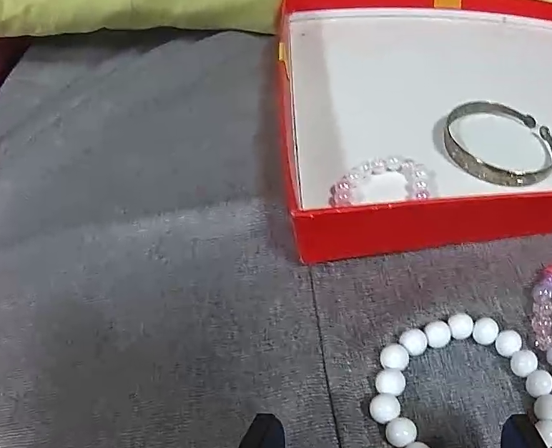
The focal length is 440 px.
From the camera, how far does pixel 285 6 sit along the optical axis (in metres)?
0.336

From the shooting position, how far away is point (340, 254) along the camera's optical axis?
177 mm

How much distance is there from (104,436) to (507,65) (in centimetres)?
32.6

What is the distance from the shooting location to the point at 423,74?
0.267 meters

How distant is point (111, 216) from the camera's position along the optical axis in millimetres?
219

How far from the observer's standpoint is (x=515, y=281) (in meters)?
0.156

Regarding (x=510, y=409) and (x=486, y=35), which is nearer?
(x=510, y=409)

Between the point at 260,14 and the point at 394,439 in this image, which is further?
the point at 260,14

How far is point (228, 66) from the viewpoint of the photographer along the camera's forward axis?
318 mm

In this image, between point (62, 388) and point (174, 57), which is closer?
point (62, 388)

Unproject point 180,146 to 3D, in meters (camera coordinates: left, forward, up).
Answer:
(0.057, 0.251, 0.046)

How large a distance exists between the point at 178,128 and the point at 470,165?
0.171m

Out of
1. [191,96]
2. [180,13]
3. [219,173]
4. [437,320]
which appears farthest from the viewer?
[180,13]

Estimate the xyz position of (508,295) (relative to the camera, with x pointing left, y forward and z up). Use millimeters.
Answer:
(-90, 152, -26)

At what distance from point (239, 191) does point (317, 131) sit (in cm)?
5.5

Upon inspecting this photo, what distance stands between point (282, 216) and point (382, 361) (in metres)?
0.086

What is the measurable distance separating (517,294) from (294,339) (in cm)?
8.9

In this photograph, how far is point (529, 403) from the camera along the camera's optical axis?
121mm

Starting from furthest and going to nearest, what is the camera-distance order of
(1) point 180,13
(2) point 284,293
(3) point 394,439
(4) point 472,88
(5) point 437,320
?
(1) point 180,13 > (4) point 472,88 > (2) point 284,293 > (5) point 437,320 > (3) point 394,439

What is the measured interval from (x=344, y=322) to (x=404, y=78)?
0.178 metres

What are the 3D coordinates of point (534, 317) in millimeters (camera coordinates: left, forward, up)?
(-95, 140, -33)

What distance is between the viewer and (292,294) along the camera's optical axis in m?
0.171

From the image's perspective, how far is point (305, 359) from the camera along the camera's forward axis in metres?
0.149
